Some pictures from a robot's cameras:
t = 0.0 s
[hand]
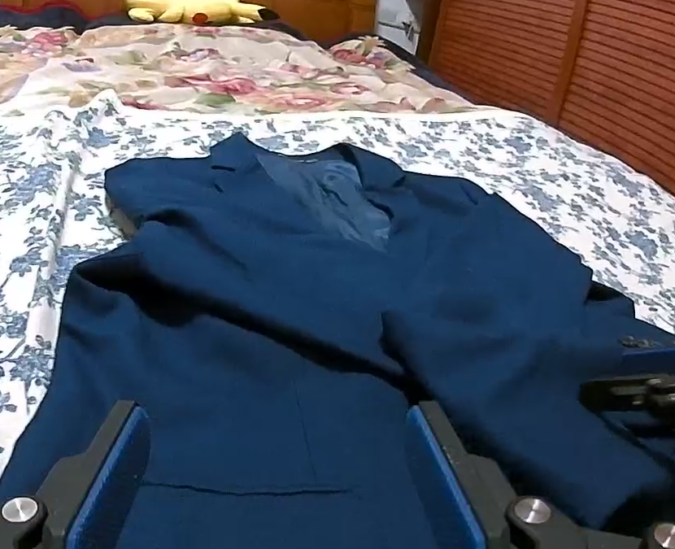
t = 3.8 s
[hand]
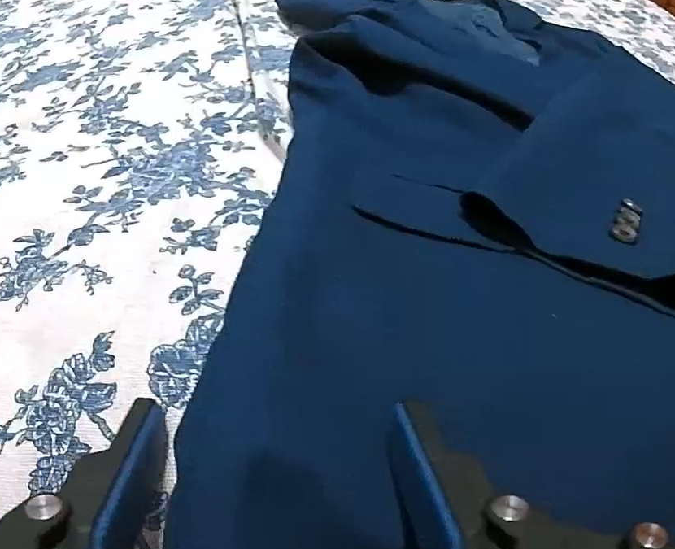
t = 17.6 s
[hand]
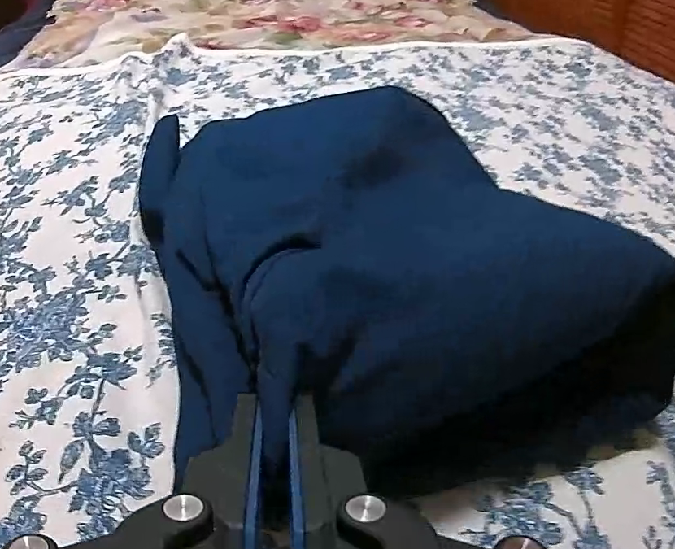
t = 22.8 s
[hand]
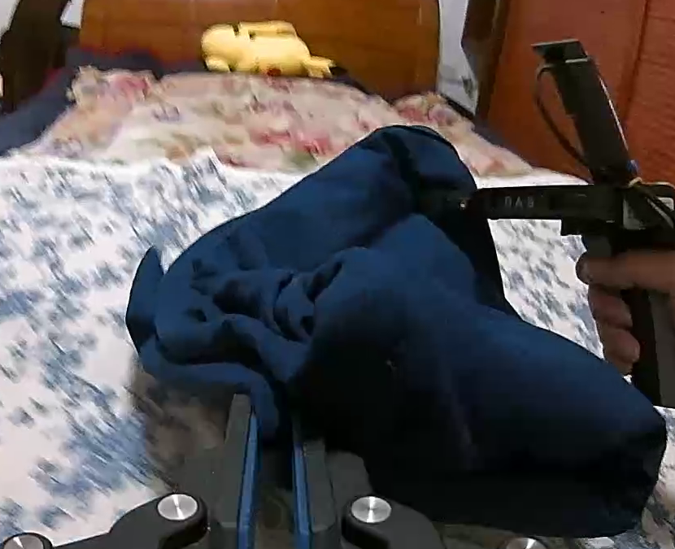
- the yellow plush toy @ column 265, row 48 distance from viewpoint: 151.2 centimeters
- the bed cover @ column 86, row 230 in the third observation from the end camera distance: 17.6 centimeters
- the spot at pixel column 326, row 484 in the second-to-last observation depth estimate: 8.9 centimeters
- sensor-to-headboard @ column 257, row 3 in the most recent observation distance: 160.4 centimeters
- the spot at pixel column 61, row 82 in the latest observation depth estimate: 119.6 centimeters
